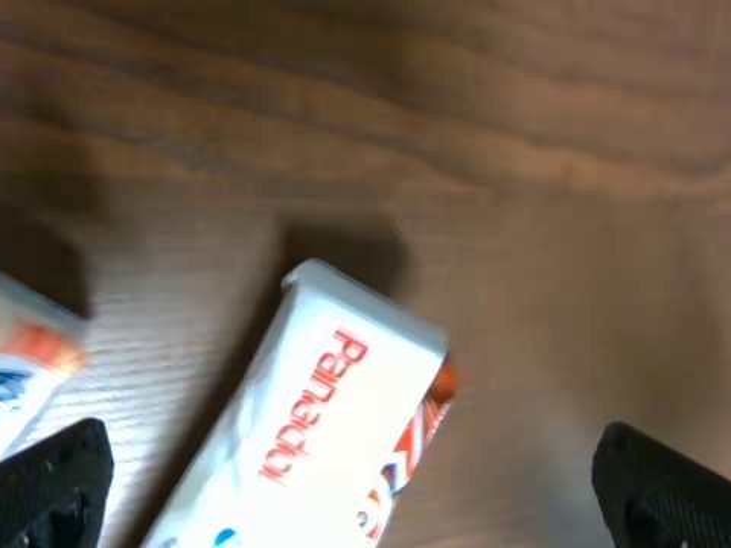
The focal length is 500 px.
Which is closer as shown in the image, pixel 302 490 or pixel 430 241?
pixel 302 490

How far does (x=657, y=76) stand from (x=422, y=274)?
0.138m

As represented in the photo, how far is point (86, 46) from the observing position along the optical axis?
0.125 m

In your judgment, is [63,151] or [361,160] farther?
[361,160]

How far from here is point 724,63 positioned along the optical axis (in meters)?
0.231

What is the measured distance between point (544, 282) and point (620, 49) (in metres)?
0.100

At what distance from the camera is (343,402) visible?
141mm

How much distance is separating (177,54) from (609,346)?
0.223m

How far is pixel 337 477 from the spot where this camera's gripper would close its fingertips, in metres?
0.056

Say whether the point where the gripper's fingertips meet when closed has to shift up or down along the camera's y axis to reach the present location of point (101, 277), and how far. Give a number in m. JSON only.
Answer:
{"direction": "up", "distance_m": 0.033}

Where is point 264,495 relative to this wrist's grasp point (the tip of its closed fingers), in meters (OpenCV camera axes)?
(-0.026, 0.029, 0.043)

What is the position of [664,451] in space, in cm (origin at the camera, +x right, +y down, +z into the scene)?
(4.7, 2.8, 7.9)

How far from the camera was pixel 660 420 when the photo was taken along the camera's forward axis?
27.5 centimetres

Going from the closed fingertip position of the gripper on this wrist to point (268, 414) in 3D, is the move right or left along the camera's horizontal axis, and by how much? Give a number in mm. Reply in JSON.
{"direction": "left", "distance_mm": 24}

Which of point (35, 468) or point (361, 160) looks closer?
point (35, 468)

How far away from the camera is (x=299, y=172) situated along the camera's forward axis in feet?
0.512

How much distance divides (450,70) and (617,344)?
0.159 meters

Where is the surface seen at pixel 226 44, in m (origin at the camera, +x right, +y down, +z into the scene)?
(-0.039, -0.065, 0.139)

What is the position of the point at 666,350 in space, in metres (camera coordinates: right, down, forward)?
(0.159, 0.041, 0.262)

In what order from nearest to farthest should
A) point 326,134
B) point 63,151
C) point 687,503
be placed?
point 687,503
point 63,151
point 326,134

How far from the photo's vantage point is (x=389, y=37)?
15.9 cm

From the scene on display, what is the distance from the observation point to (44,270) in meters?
0.132

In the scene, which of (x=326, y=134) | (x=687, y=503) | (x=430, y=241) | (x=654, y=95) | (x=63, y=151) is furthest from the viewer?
(x=654, y=95)

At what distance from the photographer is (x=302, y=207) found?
15.9cm

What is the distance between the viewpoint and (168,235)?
14.4 centimetres

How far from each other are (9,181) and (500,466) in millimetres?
216

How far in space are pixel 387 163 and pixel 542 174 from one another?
0.231 feet
